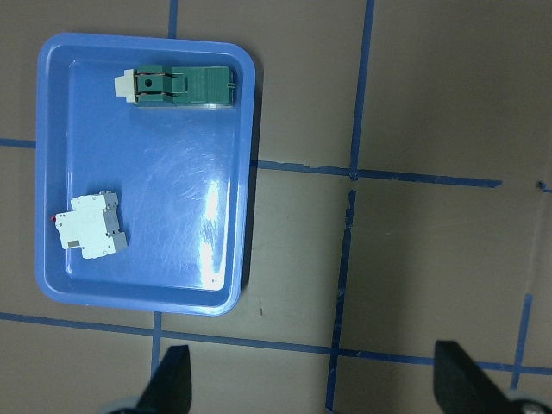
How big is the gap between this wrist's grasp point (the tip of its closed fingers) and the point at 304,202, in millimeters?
359

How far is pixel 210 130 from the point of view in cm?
50.6

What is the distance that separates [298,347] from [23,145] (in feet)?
1.47

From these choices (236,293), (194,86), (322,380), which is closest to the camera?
(194,86)

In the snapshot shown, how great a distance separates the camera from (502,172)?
1.632ft

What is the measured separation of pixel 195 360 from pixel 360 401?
0.756 feet

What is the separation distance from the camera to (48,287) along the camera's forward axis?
0.51 meters

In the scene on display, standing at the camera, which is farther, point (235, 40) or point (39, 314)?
point (39, 314)

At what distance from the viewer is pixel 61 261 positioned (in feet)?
1.73

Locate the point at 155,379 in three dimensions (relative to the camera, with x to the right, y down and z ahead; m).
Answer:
(-0.037, 0.051, 0.121)

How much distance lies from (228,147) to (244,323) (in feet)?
0.77

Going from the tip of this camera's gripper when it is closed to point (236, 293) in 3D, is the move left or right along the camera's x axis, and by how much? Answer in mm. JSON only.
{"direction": "left", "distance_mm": 65}

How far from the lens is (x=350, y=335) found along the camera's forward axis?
20.83 inches

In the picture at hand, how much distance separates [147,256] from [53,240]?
4.67 inches

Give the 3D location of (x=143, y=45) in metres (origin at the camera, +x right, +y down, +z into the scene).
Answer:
(-0.160, -0.195, 0.476)

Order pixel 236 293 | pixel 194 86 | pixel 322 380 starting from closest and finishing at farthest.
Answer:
pixel 194 86, pixel 236 293, pixel 322 380

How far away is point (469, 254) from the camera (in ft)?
1.67

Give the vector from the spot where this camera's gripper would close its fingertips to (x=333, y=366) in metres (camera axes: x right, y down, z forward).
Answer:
(0.061, 0.155, 0.375)

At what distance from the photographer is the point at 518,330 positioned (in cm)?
51.9

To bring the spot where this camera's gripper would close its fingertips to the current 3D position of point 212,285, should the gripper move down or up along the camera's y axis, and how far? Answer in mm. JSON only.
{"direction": "down", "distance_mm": 45}

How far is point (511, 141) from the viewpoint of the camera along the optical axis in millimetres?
493

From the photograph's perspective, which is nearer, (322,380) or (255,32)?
(255,32)

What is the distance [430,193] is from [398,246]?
0.08 m

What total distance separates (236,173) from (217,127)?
6.3cm

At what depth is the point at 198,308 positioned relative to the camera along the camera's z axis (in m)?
0.51

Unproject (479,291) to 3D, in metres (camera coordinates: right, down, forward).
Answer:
(0.260, 0.106, 0.515)
